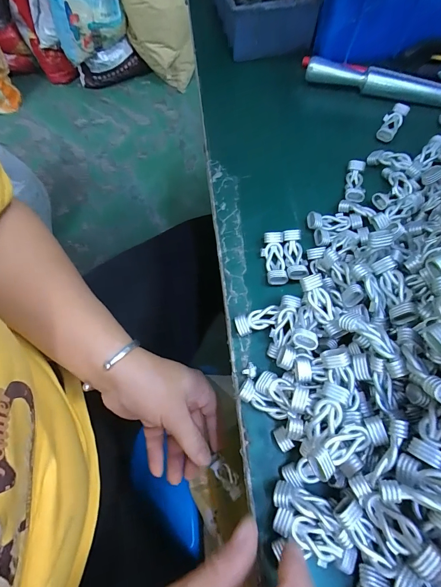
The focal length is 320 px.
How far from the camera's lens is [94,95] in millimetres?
1645

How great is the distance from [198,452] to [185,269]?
282mm

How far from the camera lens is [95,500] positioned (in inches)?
10.63

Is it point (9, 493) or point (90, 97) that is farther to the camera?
point (90, 97)

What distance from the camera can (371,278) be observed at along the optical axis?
207 millimetres

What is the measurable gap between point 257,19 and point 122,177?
3.608 feet

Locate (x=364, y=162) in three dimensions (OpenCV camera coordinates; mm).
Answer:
(129, -118, 288)

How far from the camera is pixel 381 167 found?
0.956ft

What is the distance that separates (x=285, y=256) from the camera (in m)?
0.261

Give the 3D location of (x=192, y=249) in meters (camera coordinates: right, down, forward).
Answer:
(-0.041, -0.064, 0.466)

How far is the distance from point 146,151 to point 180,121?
194 millimetres

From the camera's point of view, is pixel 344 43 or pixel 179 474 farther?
pixel 344 43

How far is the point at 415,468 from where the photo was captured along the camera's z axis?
15.6 centimetres

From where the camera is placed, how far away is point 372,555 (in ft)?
0.534

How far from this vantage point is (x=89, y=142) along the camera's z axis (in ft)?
4.779

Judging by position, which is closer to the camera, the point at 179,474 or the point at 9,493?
the point at 9,493

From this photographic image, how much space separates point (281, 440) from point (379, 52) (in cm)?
40.0

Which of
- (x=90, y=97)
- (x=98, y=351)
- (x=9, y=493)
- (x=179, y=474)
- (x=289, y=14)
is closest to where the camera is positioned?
(x=9, y=493)

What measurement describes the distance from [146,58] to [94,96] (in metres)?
0.339

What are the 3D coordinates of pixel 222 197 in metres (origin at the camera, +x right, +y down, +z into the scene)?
(0.002, -0.087, 0.289)

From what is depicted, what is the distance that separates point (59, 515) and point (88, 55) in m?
1.869

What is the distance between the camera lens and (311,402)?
7.53 inches

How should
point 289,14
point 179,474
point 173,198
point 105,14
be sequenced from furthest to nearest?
point 105,14
point 173,198
point 289,14
point 179,474
